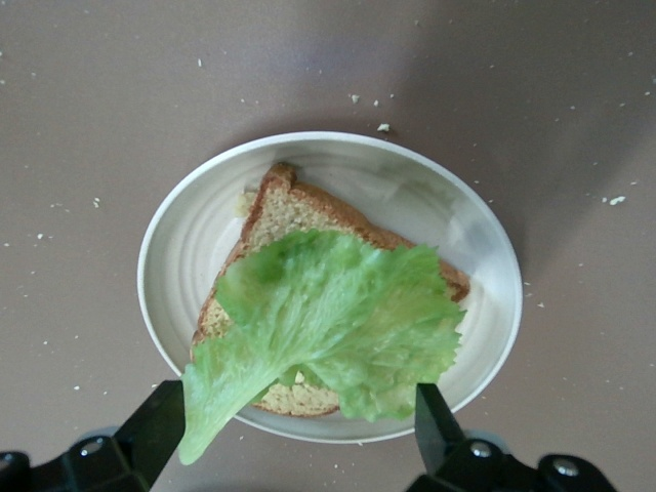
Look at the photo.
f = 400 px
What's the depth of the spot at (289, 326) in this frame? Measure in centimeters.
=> Roughly 16.1cm from the viewpoint.
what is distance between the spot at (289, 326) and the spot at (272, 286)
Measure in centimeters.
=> ~1.9cm
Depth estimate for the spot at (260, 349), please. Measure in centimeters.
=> Estimated at 16.3cm.
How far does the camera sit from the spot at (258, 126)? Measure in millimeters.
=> Close to 191mm.
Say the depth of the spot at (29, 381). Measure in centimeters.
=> 30.1cm or so.
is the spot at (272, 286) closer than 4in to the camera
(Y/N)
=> N
